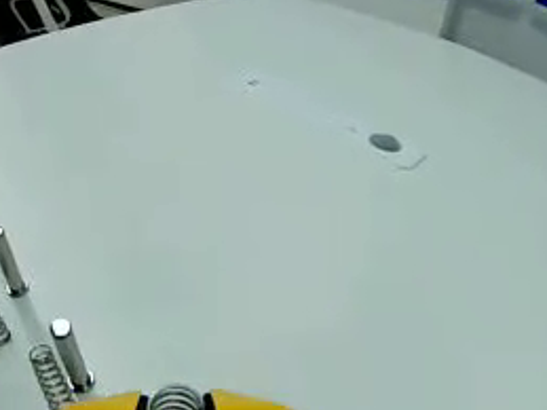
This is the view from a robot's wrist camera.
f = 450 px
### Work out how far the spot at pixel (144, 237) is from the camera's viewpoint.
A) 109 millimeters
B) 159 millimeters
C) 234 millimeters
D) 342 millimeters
D)

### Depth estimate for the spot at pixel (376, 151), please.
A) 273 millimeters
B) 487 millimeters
B)

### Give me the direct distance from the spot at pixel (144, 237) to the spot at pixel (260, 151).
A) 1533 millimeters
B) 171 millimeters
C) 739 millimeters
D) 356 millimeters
B)

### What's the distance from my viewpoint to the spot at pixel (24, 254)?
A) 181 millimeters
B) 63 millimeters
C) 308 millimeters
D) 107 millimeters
C)

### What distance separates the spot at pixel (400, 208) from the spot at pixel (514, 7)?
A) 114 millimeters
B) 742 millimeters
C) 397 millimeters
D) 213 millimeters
B)

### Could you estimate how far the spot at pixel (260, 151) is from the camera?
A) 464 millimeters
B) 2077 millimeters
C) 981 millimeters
A)

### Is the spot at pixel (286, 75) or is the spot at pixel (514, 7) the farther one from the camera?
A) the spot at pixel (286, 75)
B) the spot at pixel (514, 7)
B)

